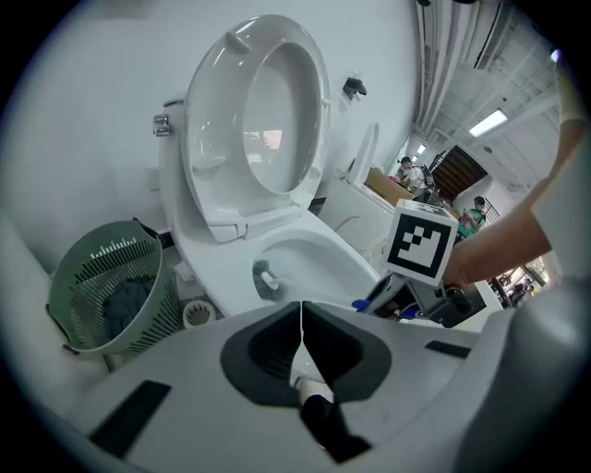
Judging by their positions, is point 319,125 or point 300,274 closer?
point 319,125

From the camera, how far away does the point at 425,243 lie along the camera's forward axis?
10.7 centimetres

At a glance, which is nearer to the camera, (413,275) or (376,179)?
(413,275)

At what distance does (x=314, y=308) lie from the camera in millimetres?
92

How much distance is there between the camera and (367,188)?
1.224 meters

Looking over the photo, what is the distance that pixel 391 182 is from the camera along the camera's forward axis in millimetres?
1357

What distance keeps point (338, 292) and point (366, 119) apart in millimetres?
1597

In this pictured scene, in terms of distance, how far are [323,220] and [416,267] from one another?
3.942 ft

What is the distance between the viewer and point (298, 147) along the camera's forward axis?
0.325 meters

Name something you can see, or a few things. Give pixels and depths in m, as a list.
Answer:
- bowl (304, 262): 0.469 m

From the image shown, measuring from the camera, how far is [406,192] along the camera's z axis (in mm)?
1288

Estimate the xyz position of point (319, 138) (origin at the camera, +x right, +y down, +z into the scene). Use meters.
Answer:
(0.051, -0.245, 0.309)

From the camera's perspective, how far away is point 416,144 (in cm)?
329.3

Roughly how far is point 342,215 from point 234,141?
110.7cm

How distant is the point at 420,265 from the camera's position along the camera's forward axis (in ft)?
0.360

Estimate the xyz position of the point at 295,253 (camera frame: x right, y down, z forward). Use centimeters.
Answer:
(-1.0, 6.3, 46.4)

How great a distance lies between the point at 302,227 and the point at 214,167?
0.895ft

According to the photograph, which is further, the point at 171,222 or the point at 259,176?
the point at 259,176
